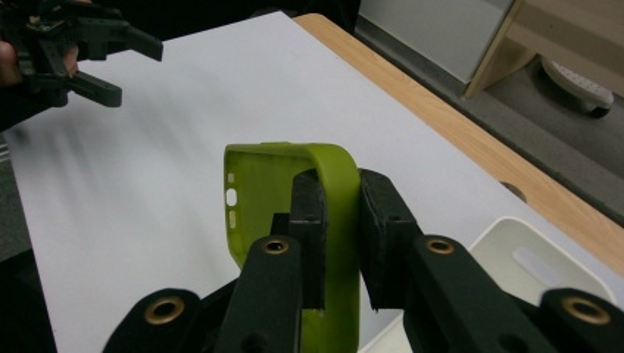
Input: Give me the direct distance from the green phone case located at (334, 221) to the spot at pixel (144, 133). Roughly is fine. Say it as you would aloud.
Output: forty-two centimetres
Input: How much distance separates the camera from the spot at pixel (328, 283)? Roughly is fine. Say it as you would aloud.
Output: nine centimetres
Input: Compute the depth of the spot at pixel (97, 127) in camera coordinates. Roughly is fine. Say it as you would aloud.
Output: forty-three centimetres
